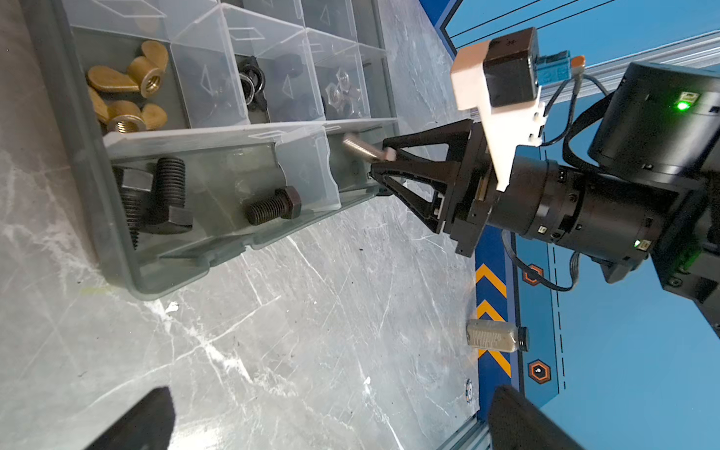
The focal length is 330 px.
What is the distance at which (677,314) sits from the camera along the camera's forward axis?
0.678 m

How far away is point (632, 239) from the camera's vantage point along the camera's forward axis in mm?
244

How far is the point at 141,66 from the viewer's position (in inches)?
6.69

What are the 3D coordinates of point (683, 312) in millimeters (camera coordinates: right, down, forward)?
(598, 151, 675)

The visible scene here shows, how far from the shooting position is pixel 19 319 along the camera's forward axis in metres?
0.138

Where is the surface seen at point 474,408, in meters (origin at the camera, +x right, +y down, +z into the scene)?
(0.231, 0.353, 0.712)

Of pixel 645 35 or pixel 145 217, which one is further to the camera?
pixel 645 35

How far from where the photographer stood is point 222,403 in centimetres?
22.2

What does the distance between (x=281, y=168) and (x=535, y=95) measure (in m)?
0.188

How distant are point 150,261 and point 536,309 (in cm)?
80.8

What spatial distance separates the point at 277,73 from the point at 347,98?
7.6cm

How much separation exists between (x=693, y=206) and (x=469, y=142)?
140 mm

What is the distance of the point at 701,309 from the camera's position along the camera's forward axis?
22.8 cm

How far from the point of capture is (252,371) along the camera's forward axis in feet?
0.802

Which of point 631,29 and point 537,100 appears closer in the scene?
point 537,100

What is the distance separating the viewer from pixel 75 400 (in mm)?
154

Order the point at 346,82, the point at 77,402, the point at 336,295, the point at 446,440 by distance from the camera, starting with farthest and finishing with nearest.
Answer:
the point at 446,440 > the point at 336,295 > the point at 346,82 > the point at 77,402

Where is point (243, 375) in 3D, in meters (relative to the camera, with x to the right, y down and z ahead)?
(-0.086, 0.102, 0.238)

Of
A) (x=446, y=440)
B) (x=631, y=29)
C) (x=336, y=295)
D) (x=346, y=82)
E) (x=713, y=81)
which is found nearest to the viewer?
(x=713, y=81)

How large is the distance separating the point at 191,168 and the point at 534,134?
9.16 inches

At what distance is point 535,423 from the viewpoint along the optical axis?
0.083 metres

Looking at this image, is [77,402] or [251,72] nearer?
[77,402]

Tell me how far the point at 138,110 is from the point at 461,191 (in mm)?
216
